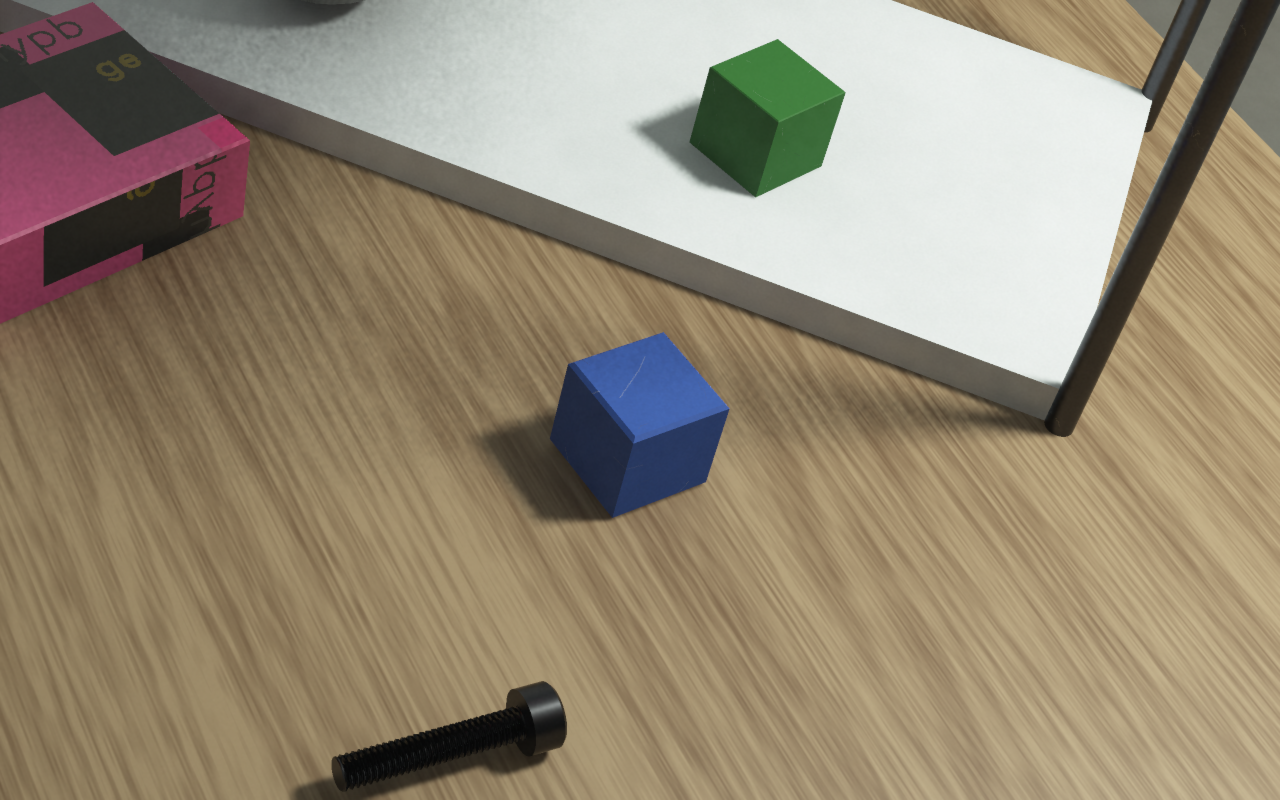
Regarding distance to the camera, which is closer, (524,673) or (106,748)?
(106,748)

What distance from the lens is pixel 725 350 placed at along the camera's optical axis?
594 mm

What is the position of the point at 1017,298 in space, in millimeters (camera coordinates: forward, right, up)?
(614, 105, 28)

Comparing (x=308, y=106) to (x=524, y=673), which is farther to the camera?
(x=308, y=106)

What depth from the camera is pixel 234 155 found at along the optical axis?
0.574 meters

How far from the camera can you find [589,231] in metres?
0.607

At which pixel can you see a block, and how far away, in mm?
[766,117], 606 mm

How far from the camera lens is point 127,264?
22.42 inches

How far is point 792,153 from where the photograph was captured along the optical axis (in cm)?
62.1

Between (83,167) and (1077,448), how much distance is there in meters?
0.270

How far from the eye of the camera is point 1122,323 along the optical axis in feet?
1.862

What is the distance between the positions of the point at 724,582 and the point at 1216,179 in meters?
0.253

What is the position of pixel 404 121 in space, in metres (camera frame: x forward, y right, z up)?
(0.616, -0.066, 0.078)

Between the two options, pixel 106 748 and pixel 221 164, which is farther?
pixel 221 164

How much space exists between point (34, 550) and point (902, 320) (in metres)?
0.237

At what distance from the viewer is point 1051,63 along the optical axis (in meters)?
0.700

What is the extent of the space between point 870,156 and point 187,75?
197 millimetres

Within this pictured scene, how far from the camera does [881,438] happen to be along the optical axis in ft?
1.910
